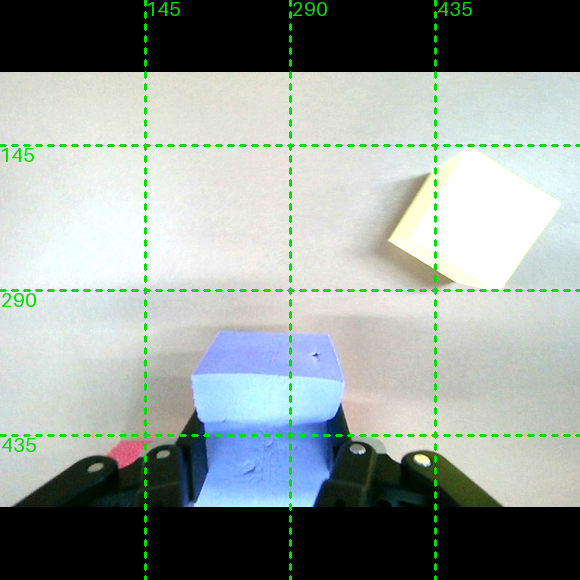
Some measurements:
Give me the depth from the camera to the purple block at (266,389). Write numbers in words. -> fourteen centimetres
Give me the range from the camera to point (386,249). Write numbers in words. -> twenty-seven centimetres
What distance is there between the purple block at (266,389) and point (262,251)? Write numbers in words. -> fifteen centimetres
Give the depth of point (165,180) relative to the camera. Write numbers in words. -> twenty-seven centimetres
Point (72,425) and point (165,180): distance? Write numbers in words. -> twenty-three centimetres
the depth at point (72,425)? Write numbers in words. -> thirty centimetres
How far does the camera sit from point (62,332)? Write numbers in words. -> twenty-nine centimetres
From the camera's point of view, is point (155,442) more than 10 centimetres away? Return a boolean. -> true
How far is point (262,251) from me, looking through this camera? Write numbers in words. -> twenty-seven centimetres
